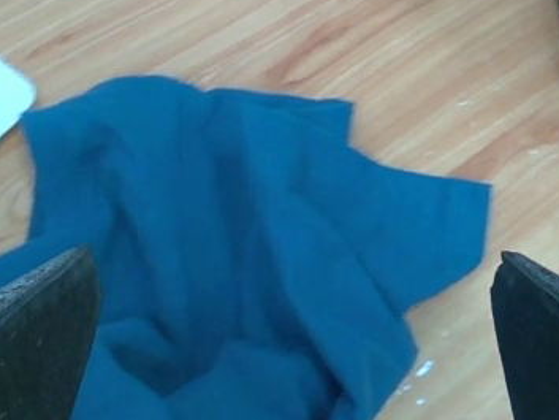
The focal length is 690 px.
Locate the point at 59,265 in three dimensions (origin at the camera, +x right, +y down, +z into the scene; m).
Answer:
(-0.042, 0.010, 0.133)

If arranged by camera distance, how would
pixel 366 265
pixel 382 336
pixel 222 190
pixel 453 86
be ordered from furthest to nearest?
pixel 453 86 → pixel 222 190 → pixel 366 265 → pixel 382 336

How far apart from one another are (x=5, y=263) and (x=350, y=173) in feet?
0.471

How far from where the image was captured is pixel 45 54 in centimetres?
34.1

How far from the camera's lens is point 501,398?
0.908 ft

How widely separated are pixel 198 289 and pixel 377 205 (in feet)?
0.281

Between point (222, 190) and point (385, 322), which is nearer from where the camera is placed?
point (385, 322)

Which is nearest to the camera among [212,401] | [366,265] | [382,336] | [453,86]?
[212,401]

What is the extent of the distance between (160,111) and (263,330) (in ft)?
0.355

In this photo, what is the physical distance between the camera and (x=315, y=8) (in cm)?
34.9

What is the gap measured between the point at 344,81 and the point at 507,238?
107mm

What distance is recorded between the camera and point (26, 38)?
0.344 metres

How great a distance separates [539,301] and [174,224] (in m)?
0.192

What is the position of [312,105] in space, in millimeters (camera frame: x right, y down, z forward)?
(16, -49, 316)

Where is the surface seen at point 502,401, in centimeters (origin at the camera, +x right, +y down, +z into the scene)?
(9.1, 7.7, 27.6)

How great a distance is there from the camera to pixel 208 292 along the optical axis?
0.283 meters

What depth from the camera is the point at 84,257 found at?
14.2cm

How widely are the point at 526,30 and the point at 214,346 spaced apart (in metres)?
0.221

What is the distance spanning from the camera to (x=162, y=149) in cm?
29.9

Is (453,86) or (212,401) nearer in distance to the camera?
(212,401)

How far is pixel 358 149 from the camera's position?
0.318 meters

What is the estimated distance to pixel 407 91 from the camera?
331 mm

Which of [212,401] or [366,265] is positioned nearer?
[212,401]
